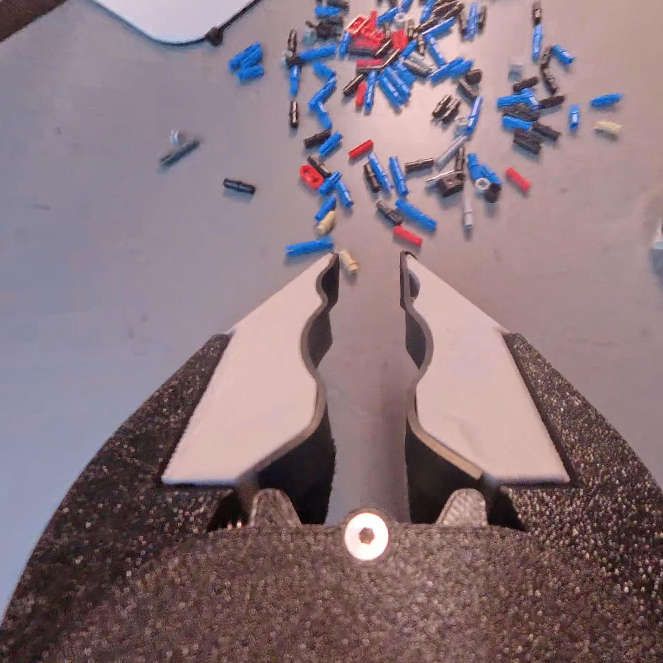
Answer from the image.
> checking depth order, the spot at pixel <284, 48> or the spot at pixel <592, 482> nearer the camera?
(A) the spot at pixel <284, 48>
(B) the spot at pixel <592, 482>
B
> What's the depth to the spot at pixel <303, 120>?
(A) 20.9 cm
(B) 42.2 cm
A
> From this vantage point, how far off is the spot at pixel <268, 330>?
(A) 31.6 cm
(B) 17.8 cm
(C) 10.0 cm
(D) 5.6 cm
C
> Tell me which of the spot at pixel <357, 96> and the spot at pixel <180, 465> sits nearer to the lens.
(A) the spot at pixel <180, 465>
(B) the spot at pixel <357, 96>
A
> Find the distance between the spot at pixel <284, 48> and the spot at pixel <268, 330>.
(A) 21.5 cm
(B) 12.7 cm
A
